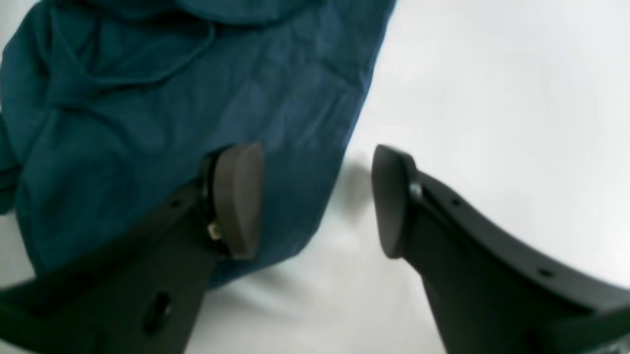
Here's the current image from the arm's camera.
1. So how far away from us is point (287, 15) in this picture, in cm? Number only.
16.1
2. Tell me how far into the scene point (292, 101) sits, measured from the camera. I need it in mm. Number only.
158
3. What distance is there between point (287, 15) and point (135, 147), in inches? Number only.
4.7
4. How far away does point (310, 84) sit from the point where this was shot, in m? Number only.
0.159
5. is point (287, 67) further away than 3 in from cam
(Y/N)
Y
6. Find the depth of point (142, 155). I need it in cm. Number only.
15.8
